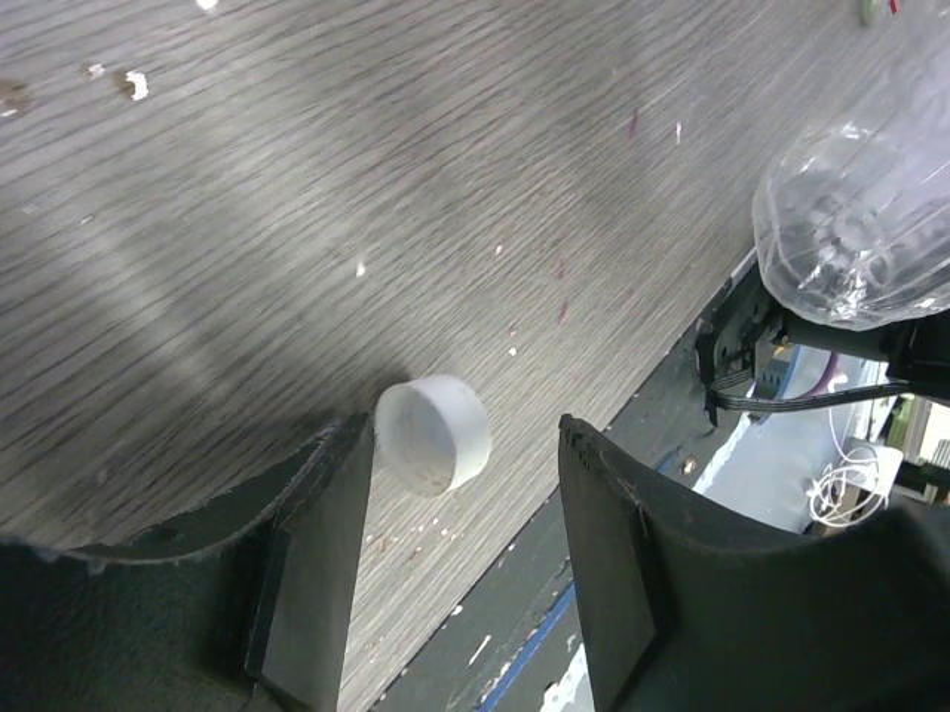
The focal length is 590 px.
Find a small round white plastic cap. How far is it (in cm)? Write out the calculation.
Location: (434, 438)
Edges: (418, 380), (449, 490)
Span in pixels = √((449 − 418)² + (490 − 380)²) = 114 px
Actual span ≈ 2.9 cm
Distance = focal length × actual span ÷ span in pixels = 590 × 2.9 ÷ 114 = 15.0 cm
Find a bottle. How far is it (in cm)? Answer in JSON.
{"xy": [852, 203], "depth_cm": 15.8}
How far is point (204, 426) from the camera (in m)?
0.12
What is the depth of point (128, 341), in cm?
10.9
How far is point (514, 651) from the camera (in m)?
0.25
